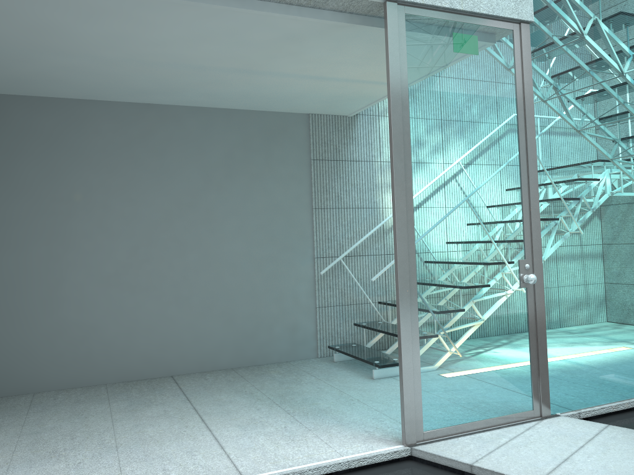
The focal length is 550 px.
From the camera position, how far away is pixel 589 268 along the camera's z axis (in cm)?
297

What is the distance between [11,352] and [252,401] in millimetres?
1675

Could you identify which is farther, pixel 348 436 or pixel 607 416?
pixel 607 416

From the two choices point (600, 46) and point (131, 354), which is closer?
point (600, 46)

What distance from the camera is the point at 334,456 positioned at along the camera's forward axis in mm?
2376

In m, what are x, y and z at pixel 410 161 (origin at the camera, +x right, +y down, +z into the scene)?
(0.43, -0.27, 2.56)

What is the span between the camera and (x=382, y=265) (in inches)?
186

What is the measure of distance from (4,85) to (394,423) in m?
3.12

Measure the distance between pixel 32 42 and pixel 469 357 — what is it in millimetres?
2693

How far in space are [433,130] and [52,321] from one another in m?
2.82

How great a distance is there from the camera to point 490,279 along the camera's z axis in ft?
8.88

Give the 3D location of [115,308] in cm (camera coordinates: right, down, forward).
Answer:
(-142, 64, 387)

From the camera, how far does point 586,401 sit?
9.53 ft

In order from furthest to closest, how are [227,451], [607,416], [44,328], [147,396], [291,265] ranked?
[291,265], [44,328], [147,396], [607,416], [227,451]

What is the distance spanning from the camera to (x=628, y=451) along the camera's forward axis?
232cm

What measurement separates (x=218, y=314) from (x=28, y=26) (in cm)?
234

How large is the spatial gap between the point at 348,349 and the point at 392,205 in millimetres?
1980

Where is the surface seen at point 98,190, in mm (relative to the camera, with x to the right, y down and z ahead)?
(-1542, -200, 3876)

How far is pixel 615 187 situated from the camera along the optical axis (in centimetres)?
308

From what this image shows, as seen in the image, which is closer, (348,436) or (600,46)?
(348,436)

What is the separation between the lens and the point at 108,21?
2572 mm

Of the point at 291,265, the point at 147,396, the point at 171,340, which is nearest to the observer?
the point at 147,396

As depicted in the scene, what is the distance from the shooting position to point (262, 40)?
2.88 metres
